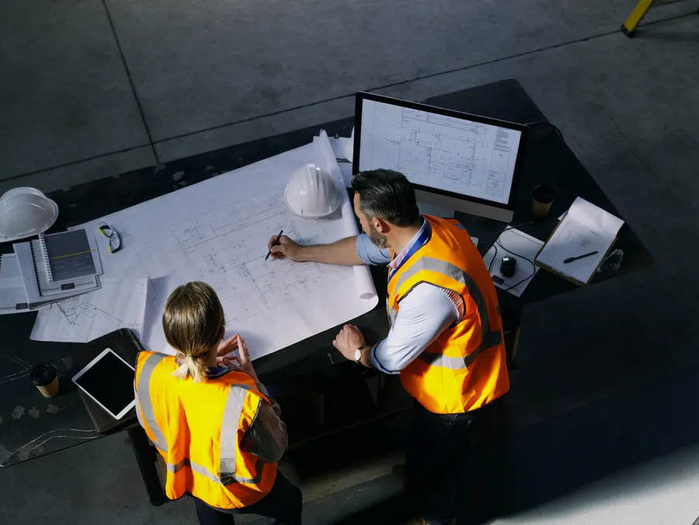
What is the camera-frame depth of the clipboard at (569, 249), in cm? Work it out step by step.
Edge pixels: (605, 211), (564, 278)
Real span across the view ~ 28.3 cm
Span in the image = sqrt((605 - 564)**2 + (278 - 211)**2) = 79 px
Focal length ~ 760 px
Depth = focal length * real span / span in the image = 760 * 28.3 / 79 = 272.3 cm
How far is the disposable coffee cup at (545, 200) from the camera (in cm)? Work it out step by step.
Edge pixels: (543, 184), (543, 218)
Real span across the view ~ 12.7 cm
Span in the image = 218 - 184 = 34 px
Depth = focal length * real span / span in the image = 760 * 12.7 / 34 = 283.9 cm
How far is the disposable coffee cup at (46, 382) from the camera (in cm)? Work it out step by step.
Edge pixels: (44, 362), (44, 397)
Real span across the view ~ 10.8 cm
Span in the image = 397 - 362 = 35 px
Depth = focal length * real span / span in the image = 760 * 10.8 / 35 = 234.5 cm
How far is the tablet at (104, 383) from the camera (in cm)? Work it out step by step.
Edge pixels: (87, 363), (135, 406)
Real span across the view ~ 20.4 cm
Span in the image = sqrt((135 - 87)**2 + (406 - 363)**2) = 64 px
Depth = focal length * real span / span in the image = 760 * 20.4 / 64 = 242.2 cm
